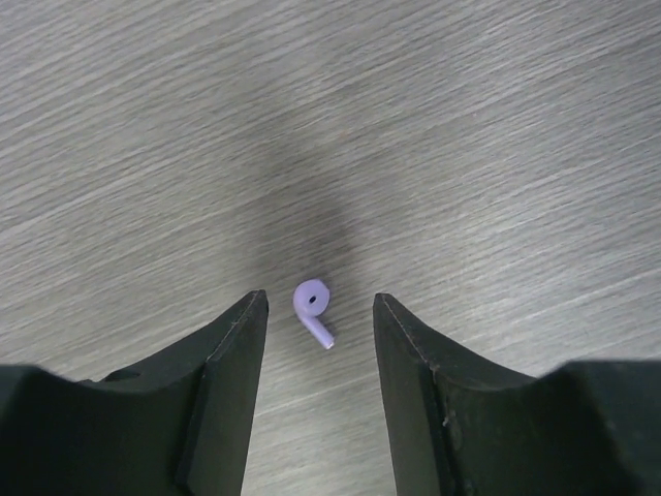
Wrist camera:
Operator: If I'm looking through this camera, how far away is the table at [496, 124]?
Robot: About 17.2 cm.
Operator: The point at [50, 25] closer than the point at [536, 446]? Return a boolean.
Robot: False
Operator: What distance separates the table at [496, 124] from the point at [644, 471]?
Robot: About 16.7 cm.
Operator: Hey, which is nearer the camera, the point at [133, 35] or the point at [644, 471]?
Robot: The point at [644, 471].
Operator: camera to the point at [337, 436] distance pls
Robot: About 19.8 cm.
